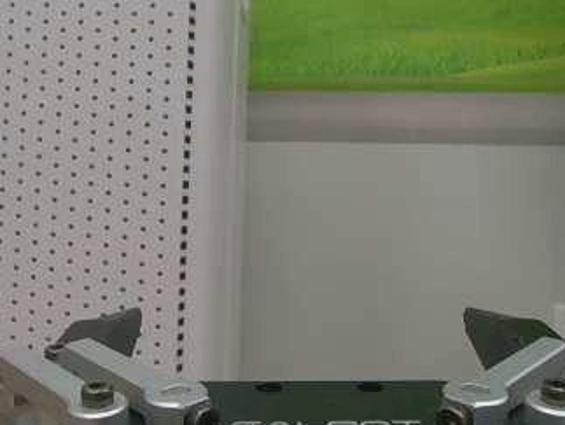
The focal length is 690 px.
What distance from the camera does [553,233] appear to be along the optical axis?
111.8cm

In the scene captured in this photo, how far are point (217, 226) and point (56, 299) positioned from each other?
16.3 cm

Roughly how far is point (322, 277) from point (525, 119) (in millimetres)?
417

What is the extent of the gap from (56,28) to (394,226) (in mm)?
669

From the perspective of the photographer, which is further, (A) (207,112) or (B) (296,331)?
(B) (296,331)

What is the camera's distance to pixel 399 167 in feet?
3.708

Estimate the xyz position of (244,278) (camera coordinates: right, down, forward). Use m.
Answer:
(-0.064, 0.109, 1.150)

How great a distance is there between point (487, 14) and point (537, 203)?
319 mm

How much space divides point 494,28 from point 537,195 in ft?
0.918

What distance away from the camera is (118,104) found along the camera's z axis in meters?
0.626

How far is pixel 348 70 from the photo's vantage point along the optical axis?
1.131 metres

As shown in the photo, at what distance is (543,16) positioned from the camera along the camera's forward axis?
1.110m

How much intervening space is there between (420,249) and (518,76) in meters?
0.324

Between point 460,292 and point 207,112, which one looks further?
point 460,292

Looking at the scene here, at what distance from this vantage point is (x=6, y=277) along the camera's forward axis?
0.635m

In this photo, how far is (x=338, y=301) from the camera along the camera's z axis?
1.142 m

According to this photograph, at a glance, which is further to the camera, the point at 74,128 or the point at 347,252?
the point at 347,252

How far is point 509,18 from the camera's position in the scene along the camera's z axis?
1114 mm

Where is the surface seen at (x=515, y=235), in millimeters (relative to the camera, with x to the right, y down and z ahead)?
(375, 36, 1121)

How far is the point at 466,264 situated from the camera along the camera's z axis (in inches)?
44.38

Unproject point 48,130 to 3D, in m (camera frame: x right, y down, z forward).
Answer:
(-0.217, -0.076, 0.630)
